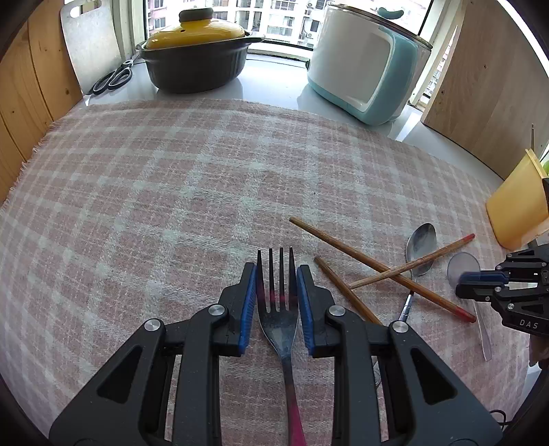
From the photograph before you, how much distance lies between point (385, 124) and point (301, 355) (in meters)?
0.314

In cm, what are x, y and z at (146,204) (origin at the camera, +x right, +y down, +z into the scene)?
(-10.2, -1.0, 14.4)

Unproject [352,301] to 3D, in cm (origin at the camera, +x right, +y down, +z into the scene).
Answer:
(5.2, 5.8, 12.9)

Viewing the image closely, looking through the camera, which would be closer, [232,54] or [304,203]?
[304,203]

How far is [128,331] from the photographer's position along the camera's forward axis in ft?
0.317

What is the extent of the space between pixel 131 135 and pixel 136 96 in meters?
0.114

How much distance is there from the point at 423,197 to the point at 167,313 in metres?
0.264

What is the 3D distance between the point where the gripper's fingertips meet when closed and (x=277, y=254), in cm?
1.4

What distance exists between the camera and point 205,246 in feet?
0.445

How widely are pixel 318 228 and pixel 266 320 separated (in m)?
0.077

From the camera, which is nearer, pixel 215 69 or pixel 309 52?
pixel 215 69

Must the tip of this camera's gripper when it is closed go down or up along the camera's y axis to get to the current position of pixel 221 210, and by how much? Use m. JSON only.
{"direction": "up", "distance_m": 0.039}

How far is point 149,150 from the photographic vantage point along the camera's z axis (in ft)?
0.567

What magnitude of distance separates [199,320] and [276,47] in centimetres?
48.2

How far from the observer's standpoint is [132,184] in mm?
151

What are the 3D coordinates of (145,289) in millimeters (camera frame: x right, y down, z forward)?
(-85, 48, 113)

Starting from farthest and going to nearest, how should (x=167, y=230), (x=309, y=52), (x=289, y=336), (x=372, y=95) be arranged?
1. (x=309, y=52)
2. (x=372, y=95)
3. (x=167, y=230)
4. (x=289, y=336)

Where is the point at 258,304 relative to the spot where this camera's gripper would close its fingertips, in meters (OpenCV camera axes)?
(-0.010, 0.017, -0.014)

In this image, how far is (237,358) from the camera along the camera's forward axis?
103 mm

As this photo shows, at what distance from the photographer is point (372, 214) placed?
171 millimetres

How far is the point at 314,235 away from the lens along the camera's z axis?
14.9 cm

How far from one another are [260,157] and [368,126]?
0.169 meters

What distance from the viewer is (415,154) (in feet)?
0.779

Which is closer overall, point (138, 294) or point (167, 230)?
point (138, 294)

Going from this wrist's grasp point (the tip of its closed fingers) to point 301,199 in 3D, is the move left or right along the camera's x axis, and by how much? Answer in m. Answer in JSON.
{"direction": "right", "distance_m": 0.021}

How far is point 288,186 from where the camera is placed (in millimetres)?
172

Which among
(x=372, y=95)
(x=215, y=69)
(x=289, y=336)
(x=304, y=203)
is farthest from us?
(x=215, y=69)
